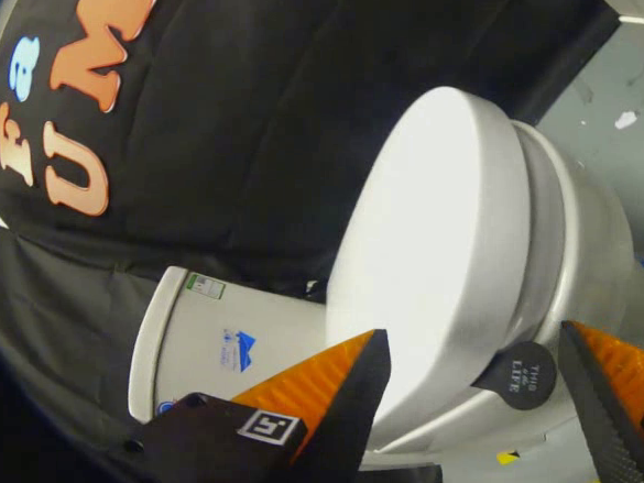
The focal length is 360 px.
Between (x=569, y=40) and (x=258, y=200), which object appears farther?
(x=258, y=200)

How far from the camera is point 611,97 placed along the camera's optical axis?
533 millimetres

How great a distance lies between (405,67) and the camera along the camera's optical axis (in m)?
0.812

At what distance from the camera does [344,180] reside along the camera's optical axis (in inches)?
42.91

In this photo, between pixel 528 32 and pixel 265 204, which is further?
pixel 265 204

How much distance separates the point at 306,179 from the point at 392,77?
428mm

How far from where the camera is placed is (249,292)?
0.587m

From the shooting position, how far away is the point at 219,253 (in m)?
1.316

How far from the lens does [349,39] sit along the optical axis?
2.517 ft

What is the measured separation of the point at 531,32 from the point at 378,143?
570 mm

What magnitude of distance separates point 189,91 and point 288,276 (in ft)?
2.648

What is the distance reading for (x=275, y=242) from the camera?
1.285m

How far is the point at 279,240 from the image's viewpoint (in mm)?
1278

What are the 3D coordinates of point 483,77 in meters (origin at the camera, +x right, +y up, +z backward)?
(0.408, 0.512, -0.806)

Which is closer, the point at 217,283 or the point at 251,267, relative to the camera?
the point at 217,283

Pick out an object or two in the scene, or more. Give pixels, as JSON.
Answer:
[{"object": "toilet lid", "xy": [428, 256]}, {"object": "bowl", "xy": [582, 235]}]

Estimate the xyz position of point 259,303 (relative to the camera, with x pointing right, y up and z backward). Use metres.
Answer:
(-0.107, -0.112, -0.573)

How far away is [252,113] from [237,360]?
72.0cm
